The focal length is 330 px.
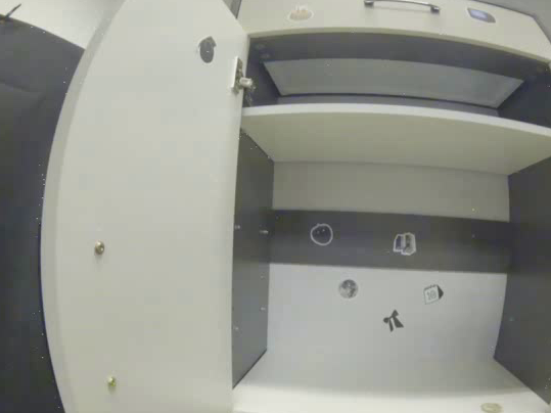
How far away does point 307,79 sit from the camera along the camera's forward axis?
0.62 m

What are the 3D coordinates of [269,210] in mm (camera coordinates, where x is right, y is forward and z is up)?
(-12, 658, -8)

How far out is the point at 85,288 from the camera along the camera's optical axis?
0.17m

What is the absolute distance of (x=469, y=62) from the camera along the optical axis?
44.3 centimetres

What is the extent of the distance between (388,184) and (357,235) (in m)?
0.14

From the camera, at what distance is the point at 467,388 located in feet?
1.34

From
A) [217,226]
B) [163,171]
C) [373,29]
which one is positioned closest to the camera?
[163,171]

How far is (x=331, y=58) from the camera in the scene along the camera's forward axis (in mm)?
521

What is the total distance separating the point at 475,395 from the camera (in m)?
0.38

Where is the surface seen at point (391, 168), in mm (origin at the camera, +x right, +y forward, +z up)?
(237, 646, 98)

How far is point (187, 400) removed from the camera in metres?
0.26

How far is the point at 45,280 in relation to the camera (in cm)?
14.6

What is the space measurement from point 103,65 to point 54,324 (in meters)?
0.19

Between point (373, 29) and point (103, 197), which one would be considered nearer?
point (103, 197)

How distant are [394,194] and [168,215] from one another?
0.50 m

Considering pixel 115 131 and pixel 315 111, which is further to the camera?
pixel 315 111

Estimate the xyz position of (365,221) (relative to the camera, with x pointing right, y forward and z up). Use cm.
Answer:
(18.1, 64.2, -3.0)

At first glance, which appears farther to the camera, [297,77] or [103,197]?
[297,77]

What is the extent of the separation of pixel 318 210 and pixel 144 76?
1.633 feet

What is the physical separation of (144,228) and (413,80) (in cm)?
58.4

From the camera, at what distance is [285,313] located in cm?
65.3

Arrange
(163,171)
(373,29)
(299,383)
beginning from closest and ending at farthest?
(163,171), (373,29), (299,383)

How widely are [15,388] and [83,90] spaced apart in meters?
0.93
